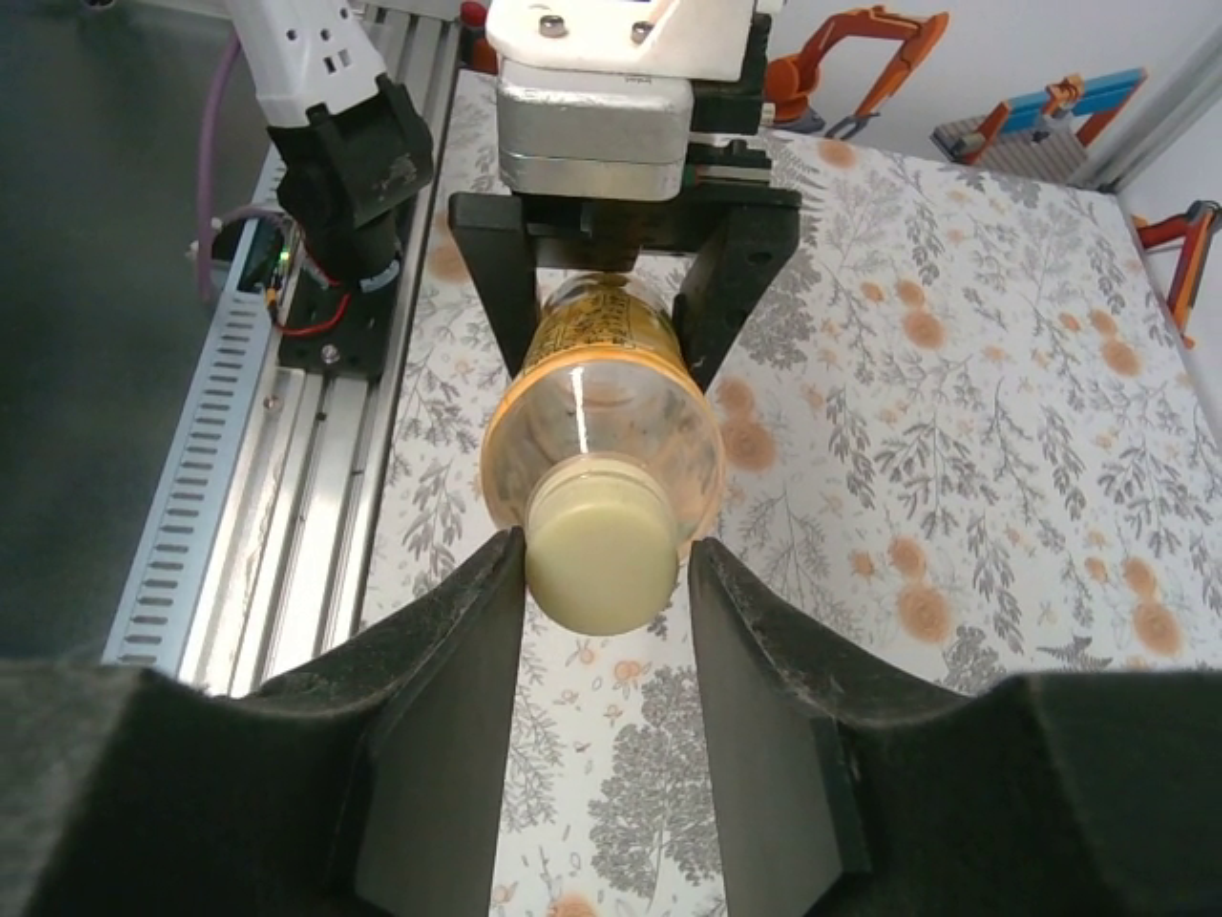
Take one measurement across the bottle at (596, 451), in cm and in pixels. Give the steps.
Real span ~ 5.9 cm
Edge pixels: (499, 406), (717, 508)
Span in pixels = sqrt((717 - 499)**2 + (508 - 406)**2) = 241 px
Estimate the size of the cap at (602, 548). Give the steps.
Real span ~ 3.5 cm
Edge pixels: (602, 455), (602, 635)
Span in pixels = 635 - 455 = 180 px
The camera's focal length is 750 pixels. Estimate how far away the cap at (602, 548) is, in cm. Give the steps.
Depth = focal length * real span / span in pixels = 750 * 3.5 / 180 = 14.6 cm
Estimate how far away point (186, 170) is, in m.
0.578
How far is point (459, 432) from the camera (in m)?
0.521
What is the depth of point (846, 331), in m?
0.639
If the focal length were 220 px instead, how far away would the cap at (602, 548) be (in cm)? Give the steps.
Depth = focal length * real span / span in pixels = 220 * 3.5 / 180 = 4.3 cm
